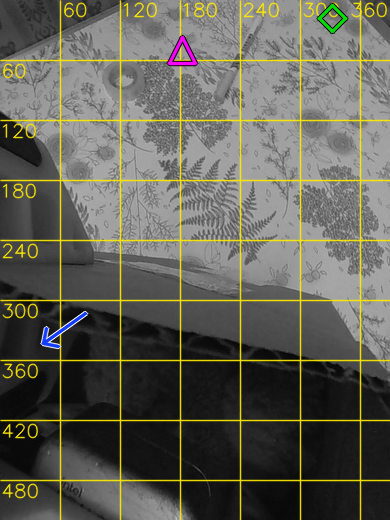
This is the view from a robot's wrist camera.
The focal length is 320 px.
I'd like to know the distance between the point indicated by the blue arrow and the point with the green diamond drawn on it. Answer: About 53.5 centimetres.
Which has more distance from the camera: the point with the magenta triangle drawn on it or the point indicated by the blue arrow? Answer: The point with the magenta triangle drawn on it.
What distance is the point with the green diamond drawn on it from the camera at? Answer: About 41.7 centimetres.
